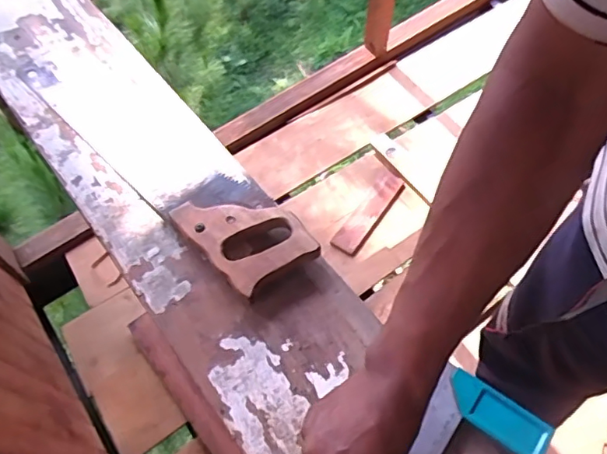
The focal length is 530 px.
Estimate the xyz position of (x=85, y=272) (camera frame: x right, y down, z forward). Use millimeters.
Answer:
(-534, 112, 1310)

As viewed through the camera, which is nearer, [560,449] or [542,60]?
[542,60]

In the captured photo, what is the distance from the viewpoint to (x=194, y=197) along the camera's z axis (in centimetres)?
61.7

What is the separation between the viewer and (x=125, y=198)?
0.63 m

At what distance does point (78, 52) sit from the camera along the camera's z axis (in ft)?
2.47

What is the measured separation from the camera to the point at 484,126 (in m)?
0.33

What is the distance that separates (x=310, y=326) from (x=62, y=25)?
0.58m

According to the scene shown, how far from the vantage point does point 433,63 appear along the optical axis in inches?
63.55

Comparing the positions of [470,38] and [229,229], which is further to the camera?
[470,38]

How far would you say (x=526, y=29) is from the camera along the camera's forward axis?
0.32 meters

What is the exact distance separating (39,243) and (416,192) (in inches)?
38.02

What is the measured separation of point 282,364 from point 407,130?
1.07 m

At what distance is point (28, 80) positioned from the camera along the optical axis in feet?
2.39

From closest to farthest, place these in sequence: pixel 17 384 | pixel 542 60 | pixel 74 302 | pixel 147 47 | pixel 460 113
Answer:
pixel 542 60 → pixel 17 384 → pixel 460 113 → pixel 74 302 → pixel 147 47

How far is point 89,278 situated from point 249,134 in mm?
572

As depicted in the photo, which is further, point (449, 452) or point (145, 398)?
point (145, 398)

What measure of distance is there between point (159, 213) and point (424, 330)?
1.156ft

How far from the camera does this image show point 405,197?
1.36m

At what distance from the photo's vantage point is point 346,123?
1.51 m

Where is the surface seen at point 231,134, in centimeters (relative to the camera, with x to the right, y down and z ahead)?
(-20.2, -25.8, 149.3)

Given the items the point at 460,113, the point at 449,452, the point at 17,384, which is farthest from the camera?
the point at 460,113

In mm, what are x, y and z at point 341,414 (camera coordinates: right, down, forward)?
(28, 141, 400)

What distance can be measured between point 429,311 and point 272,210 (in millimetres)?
264
